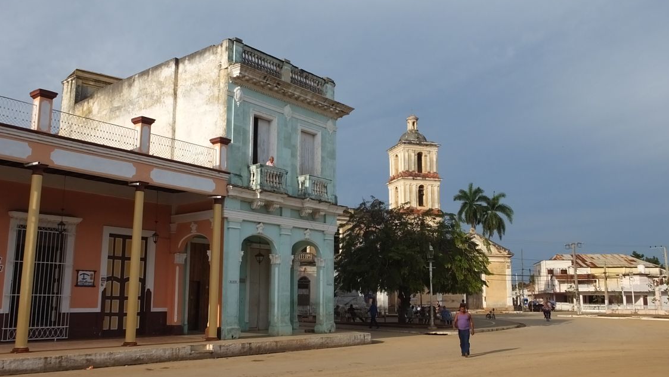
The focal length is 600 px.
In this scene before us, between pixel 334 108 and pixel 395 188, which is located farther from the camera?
pixel 395 188

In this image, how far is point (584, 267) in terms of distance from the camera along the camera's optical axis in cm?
7136

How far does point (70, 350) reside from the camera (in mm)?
12715

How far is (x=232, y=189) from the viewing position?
17.1m

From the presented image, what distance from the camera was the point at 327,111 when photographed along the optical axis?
69.0 ft

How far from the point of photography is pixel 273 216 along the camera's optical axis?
18.6 m

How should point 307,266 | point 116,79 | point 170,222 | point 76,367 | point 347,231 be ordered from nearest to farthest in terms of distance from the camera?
point 76,367, point 170,222, point 116,79, point 347,231, point 307,266

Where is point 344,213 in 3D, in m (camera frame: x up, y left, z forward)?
(-1.00, -0.40, 24.17)

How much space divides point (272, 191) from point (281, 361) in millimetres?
5646

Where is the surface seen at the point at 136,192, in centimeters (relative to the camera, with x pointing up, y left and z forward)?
(-11, 492, 1476)

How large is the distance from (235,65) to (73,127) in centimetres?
755

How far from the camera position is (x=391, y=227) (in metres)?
28.5

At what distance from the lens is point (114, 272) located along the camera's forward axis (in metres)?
17.0

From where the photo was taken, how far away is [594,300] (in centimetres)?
6574

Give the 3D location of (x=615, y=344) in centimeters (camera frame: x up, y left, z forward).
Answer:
(-515, -927, 1980)

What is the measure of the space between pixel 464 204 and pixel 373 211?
122ft

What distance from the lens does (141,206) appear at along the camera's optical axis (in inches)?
582

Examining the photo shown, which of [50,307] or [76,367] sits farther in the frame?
[50,307]

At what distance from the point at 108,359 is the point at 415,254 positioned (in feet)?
54.1

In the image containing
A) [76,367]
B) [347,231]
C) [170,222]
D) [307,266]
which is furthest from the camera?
[307,266]

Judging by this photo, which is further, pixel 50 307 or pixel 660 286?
pixel 660 286

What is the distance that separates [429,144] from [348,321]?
3032 centimetres

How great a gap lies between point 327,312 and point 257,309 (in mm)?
2473
